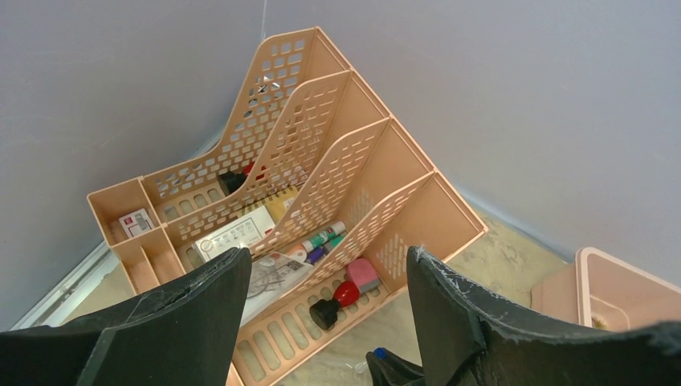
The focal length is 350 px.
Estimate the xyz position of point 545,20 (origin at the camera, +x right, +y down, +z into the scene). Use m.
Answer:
(0.263, -0.231, 0.449)

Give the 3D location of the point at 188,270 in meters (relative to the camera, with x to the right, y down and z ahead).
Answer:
(-0.231, 0.109, 0.504)

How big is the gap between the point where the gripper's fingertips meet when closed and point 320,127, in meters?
0.355

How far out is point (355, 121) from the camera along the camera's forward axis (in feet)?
1.473

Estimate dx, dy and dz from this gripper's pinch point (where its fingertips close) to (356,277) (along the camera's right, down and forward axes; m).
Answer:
(0.026, 0.104, 0.399)

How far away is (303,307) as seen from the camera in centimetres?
52.6

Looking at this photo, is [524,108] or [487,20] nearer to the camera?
[487,20]

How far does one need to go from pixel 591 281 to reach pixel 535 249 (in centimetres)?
12.2

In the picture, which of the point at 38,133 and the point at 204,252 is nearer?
the point at 38,133

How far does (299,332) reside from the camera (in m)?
0.508

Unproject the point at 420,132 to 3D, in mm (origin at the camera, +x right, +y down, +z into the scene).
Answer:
(146, -124, 673)

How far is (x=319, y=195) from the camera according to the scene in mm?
464

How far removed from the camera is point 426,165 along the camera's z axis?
37.9 centimetres

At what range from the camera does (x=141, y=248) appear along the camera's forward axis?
17.62 inches

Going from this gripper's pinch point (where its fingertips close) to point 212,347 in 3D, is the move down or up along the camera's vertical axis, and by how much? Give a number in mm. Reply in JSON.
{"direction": "down", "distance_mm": 21}

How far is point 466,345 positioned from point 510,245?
699mm

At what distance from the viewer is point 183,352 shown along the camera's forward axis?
86 millimetres

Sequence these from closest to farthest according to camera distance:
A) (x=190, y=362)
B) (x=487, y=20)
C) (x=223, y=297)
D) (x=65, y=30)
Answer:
(x=190, y=362), (x=223, y=297), (x=65, y=30), (x=487, y=20)

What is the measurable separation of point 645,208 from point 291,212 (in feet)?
1.957

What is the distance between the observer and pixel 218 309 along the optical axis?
0.356 ft

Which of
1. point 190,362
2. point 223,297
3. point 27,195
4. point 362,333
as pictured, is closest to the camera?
point 190,362

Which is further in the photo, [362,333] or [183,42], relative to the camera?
[362,333]

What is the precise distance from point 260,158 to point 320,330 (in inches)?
10.55

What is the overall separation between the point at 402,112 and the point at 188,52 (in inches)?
14.87

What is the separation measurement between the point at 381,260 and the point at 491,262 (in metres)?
0.260

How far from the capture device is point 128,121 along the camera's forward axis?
1.509ft

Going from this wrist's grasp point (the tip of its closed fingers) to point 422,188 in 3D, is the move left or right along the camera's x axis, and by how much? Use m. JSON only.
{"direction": "right", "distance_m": 0.095}
